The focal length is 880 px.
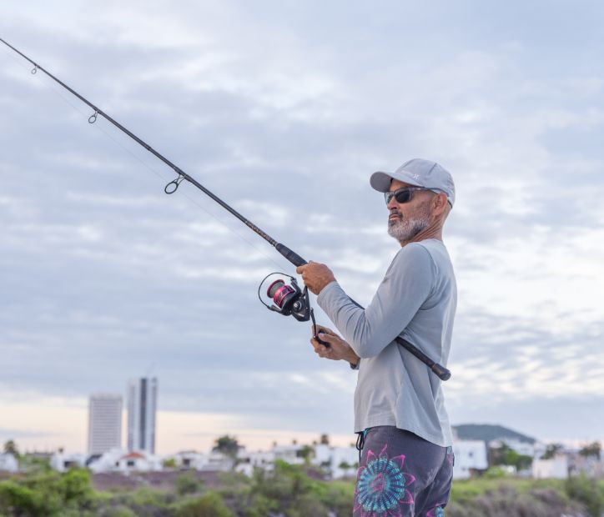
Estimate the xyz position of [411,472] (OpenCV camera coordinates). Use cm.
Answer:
(35, 68, 279)

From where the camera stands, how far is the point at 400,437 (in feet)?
9.16

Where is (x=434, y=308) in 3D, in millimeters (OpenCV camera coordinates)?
(444, 167, 2953)

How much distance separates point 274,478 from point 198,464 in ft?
48.8

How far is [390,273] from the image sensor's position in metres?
2.89

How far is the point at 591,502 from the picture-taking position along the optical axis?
2747cm

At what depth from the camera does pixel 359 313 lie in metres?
2.87

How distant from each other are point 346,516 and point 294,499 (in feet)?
4.36

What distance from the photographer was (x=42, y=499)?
1294cm

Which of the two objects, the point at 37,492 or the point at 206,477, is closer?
the point at 37,492

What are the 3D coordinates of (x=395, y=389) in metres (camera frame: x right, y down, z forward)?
(0.30, 0.42, 2.83)

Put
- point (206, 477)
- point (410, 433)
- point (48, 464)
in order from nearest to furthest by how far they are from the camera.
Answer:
point (410, 433) → point (48, 464) → point (206, 477)

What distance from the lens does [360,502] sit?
2822mm

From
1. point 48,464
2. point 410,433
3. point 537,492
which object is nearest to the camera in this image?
point 410,433

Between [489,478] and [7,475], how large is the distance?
19.4 metres

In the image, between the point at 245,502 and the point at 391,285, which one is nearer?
the point at 391,285

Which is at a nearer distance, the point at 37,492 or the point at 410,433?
the point at 410,433

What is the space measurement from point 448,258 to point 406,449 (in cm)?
68

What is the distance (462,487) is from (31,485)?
13989mm

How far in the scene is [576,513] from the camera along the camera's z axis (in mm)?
26078

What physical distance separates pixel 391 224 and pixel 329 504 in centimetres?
1582

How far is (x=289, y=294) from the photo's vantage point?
3424 mm

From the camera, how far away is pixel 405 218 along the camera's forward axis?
3154mm
